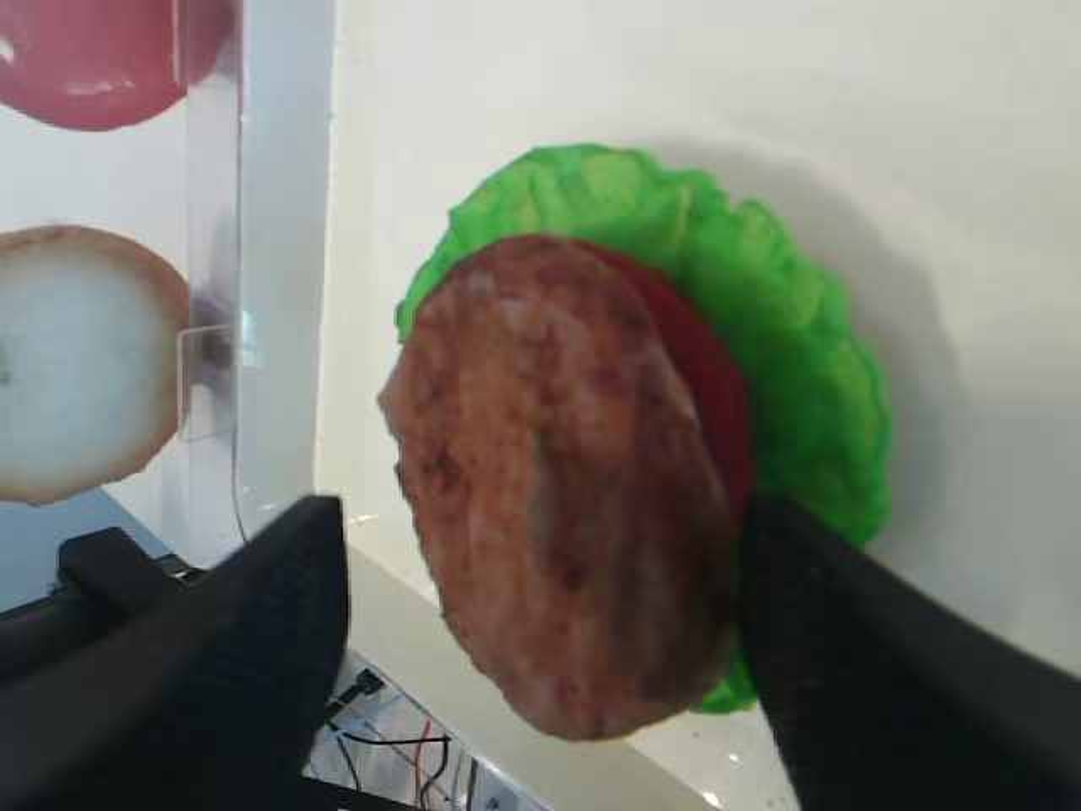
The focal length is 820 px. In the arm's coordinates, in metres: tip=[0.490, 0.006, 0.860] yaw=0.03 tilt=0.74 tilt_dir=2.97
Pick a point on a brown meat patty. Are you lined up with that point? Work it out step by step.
Brown meat patty: at (561, 485)
Going straight down, the gripper lands at: (542, 548)
Gap right in the picture ~ 0.002 m
Gap up in the picture ~ 0.010 m
Picture right, in the arm's axes = (cos(yaw), sin(yaw)) = (cos(0.03), sin(0.03)) = (1.000, 0.030)
Picture up, in the arm's axes = (-sin(yaw), cos(yaw)) = (-0.030, 1.000)
Move = gap right * picture right + gap up * picture up = 0.002 * (1.000, 0.030) + 0.010 * (-0.030, 1.000) = (0.002, 0.010) m
Goal = tip + move = (0.490, 0.006) + (0.002, 0.010) = (0.492, 0.016) m
Length of the move = sqrt(0.002**2 + 0.010**2) = 0.010 m
Lined up (within 0.02 m)? 0.010 < 0.02, so yes
